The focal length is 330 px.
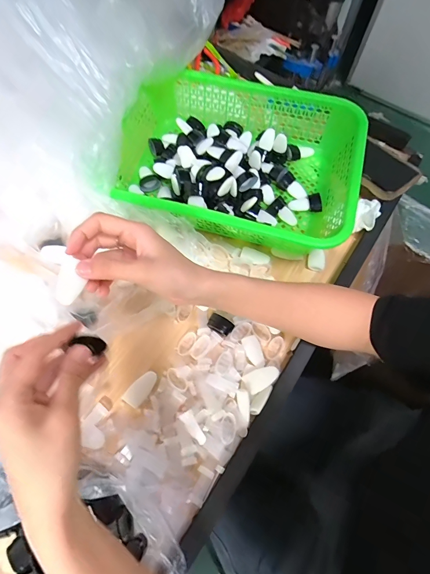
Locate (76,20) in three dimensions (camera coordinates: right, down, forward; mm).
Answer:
(-151, -290, 358)

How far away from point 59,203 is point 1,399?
27.4cm

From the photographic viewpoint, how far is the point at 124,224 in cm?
31.1

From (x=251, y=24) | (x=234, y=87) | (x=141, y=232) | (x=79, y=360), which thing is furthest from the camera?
(x=251, y=24)

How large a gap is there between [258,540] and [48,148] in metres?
0.551

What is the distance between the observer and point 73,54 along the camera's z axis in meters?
0.348

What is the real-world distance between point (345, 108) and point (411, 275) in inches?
12.79

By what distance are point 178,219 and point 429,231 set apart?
0.473m

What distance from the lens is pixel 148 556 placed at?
1.054 feet

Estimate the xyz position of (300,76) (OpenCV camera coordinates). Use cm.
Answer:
(36.0, -88.8, 138.3)

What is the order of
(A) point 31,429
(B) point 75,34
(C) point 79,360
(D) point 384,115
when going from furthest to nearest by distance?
1. (D) point 384,115
2. (B) point 75,34
3. (C) point 79,360
4. (A) point 31,429

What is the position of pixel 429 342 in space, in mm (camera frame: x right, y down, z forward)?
(221, 57, 337)

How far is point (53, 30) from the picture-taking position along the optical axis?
0.334 metres

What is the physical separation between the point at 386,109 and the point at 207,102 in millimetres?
1678

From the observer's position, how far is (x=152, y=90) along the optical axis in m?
0.540

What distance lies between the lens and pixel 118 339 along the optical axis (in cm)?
42.3

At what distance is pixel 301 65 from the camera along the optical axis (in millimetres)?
1323

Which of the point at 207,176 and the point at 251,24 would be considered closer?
the point at 207,176

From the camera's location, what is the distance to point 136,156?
54.2cm

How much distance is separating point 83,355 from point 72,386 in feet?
0.086

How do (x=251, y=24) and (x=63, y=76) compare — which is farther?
(x=251, y=24)

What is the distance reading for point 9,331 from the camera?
0.417 metres

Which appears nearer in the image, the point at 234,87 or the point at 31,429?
the point at 31,429
